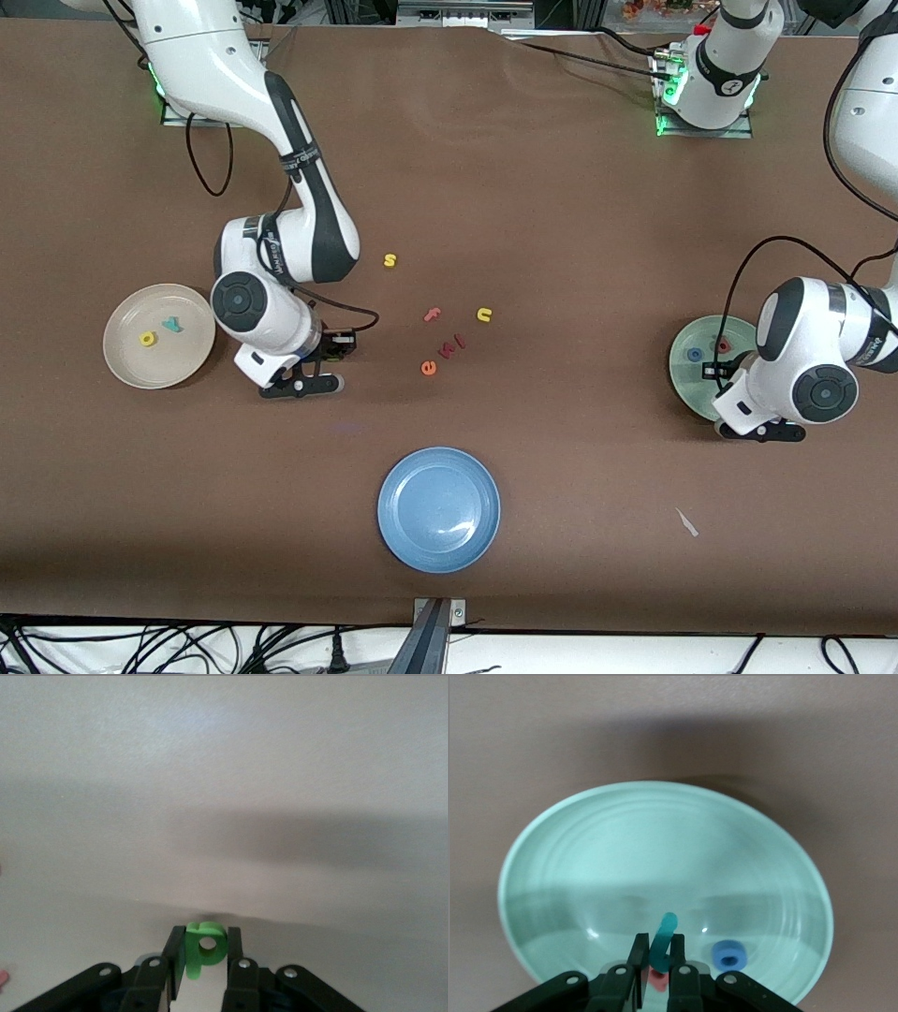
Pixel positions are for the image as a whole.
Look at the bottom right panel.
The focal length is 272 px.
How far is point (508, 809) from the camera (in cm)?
16.2
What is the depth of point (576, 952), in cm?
19.8
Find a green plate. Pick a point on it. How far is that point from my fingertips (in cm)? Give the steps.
Where the fingertips would meet: at (659, 949), depth ≈ 16.4 cm
Green plate: at (576, 886), depth ≈ 17.8 cm
Forward = object depth - fingertip depth = 17.8 - 16.4 = 1.4 cm
Right of the fingertips ≈ -5.5 cm
Down from the fingertips ≈ -3.6 cm
Total distance = √(forward² + right² + down²) = √(1.4² + (-5.5)² + (-3.6)²) = 6.7 cm
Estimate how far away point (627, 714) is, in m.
0.13
